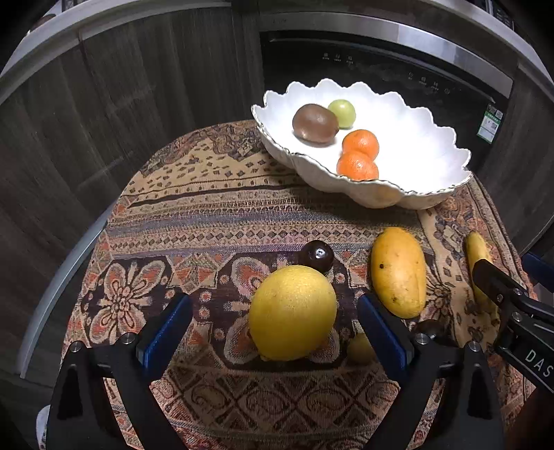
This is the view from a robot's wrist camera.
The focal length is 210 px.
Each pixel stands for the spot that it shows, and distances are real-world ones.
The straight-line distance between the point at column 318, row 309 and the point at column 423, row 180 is 0.22m.
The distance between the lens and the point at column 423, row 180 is 0.21m.
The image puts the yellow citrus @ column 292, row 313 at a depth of 0.11m.
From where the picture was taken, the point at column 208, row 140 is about 0.31m away.
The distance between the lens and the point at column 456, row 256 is 0.16m.
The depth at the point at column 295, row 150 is 0.26m.
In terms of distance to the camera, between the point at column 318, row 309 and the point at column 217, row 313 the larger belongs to the point at column 217, row 313.
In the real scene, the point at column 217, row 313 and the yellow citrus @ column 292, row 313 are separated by 0.07m, point to point.
